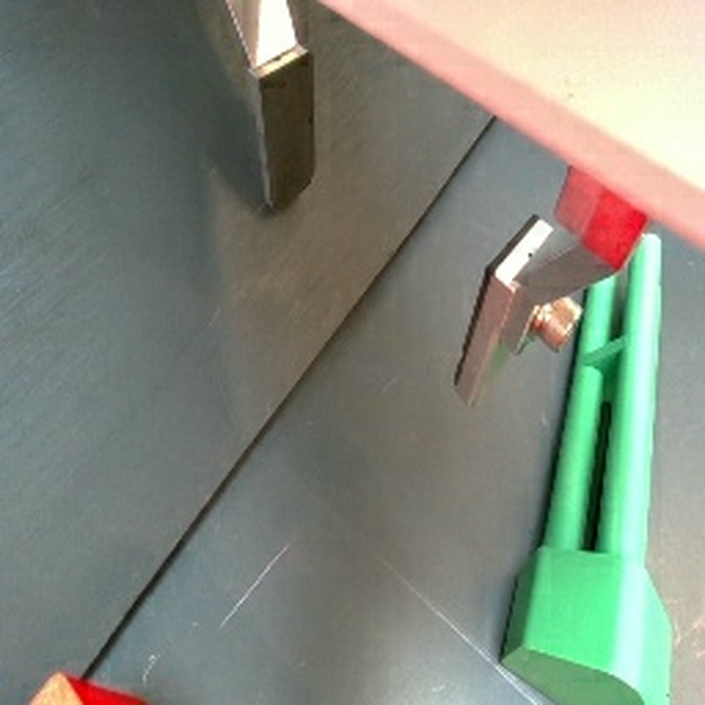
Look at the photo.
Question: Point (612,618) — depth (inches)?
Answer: ~4.4in

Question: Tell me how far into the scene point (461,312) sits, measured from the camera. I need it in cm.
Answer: ~20.5cm

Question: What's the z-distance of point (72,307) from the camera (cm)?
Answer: ~12.7cm

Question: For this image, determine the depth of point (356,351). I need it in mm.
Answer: ~194mm

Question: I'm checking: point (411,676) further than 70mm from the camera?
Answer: yes

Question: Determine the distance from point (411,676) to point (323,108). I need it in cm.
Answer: ~16.6cm

